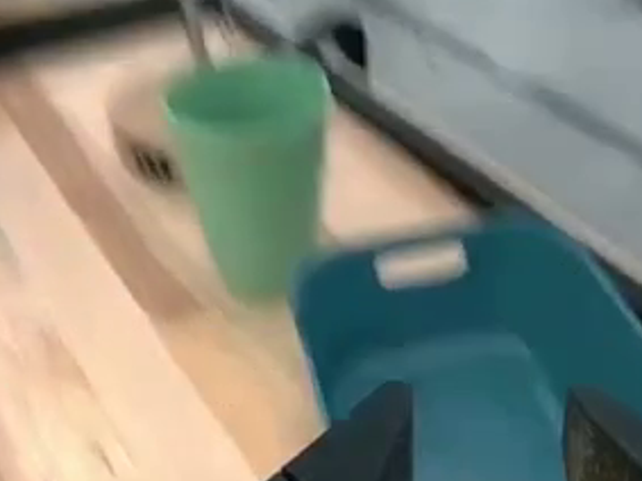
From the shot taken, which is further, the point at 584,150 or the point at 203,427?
the point at 584,150

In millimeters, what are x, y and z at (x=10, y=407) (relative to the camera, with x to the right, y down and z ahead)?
(-157, 86, 395)

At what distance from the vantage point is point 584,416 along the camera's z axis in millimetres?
89

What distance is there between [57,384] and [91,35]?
43.7cm

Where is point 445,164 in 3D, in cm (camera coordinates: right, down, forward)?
(9.3, -5.5, 53.8)

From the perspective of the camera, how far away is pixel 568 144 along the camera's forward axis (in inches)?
87.33

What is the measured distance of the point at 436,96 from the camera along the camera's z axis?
2.455 m

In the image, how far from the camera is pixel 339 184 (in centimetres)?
54.2

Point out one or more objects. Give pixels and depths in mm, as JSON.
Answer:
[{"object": "tray", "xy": [491, 420], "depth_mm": 369}]

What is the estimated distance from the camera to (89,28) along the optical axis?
748mm

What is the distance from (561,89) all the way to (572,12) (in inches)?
25.54

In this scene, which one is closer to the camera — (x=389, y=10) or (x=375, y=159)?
(x=375, y=159)

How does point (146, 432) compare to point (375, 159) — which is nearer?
point (146, 432)

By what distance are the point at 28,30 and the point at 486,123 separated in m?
1.795

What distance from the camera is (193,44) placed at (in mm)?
543

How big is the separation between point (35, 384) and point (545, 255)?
0.276 meters

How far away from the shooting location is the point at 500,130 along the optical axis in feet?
7.503

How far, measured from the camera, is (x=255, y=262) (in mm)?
427
